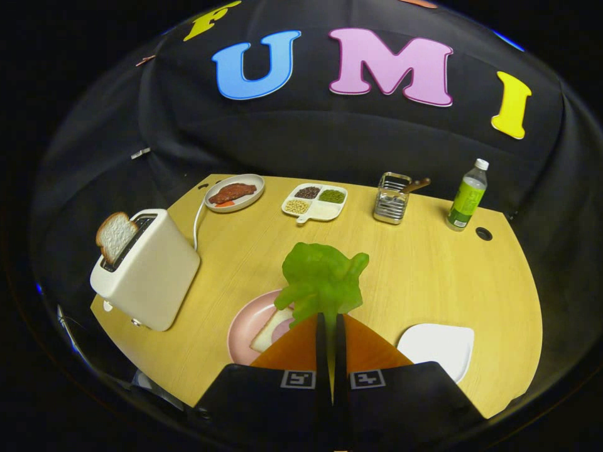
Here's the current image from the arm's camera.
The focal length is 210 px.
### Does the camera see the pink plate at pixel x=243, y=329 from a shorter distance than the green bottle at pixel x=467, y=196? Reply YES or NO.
YES

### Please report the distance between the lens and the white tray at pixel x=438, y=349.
20.9 cm

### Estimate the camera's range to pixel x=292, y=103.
54.0 cm

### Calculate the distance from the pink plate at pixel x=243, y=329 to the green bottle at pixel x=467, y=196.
54.5 cm

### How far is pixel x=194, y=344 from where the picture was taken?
26.8 cm

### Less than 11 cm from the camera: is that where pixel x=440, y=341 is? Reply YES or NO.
NO

